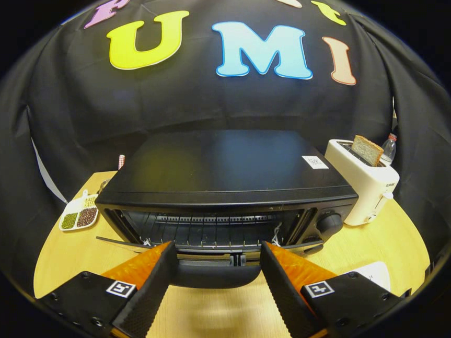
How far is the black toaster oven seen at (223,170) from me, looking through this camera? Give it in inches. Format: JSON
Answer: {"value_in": 8.0}
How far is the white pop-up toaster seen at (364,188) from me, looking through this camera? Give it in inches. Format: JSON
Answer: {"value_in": 10.0}
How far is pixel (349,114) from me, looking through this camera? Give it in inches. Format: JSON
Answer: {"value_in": 22.1}
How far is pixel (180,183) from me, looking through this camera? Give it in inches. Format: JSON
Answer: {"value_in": 7.1}
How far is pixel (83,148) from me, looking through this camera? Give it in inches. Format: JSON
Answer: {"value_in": 19.4}
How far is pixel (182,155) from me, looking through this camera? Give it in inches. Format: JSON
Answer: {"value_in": 9.5}
